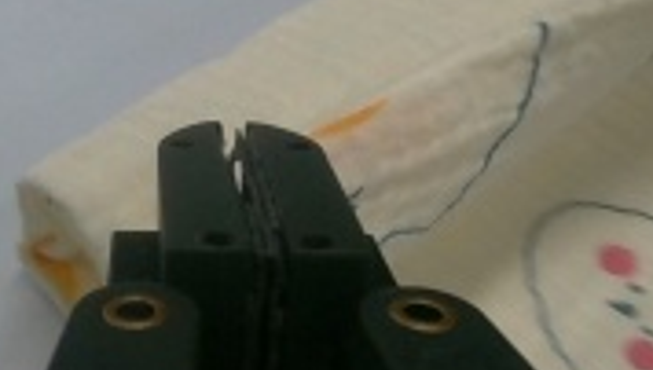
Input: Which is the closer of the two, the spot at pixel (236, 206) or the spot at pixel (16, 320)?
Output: The spot at pixel (236, 206).
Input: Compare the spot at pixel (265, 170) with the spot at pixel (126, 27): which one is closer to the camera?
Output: The spot at pixel (265, 170).
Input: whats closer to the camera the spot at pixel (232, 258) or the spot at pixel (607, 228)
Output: The spot at pixel (232, 258).
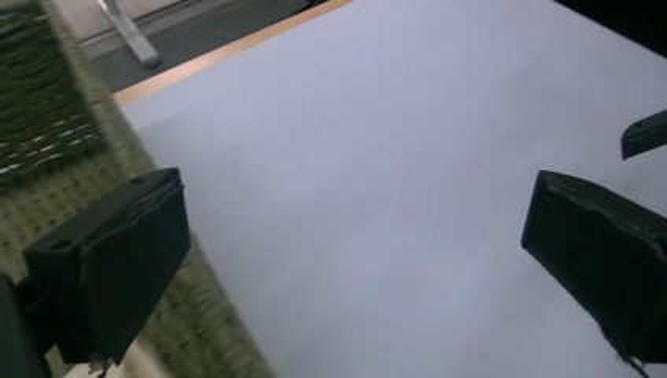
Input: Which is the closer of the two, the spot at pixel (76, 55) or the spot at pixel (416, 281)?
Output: The spot at pixel (76, 55).
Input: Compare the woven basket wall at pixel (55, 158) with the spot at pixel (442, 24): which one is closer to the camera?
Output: The woven basket wall at pixel (55, 158).
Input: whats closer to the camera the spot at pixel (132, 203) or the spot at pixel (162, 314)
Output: The spot at pixel (132, 203).
